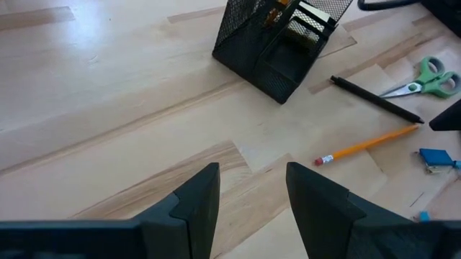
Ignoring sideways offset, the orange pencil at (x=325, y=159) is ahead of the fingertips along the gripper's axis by 132 millimeters.
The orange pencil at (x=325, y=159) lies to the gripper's right.
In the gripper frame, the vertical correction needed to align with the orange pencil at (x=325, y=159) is 60 millimeters down.
